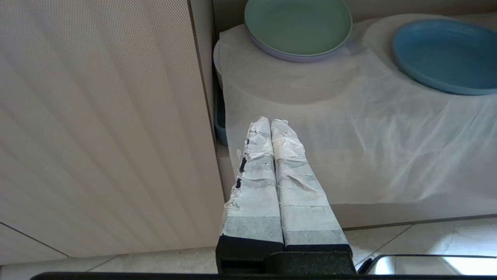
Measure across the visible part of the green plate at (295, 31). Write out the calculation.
True size ~ 18.6 cm
Edge pixels: (248, 31), (351, 31)
Apparent size = 351 - 248 = 103 px
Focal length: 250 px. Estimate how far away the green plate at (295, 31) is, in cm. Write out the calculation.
Depth = focal length * true size / apparent size = 250 * 18.6 / 103 = 45.1 cm
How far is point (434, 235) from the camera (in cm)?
72.6
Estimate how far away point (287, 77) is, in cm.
41.0
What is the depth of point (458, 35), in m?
0.469
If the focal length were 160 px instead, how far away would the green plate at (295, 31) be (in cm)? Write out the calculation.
Depth = focal length * true size / apparent size = 160 * 18.6 / 103 = 28.9 cm
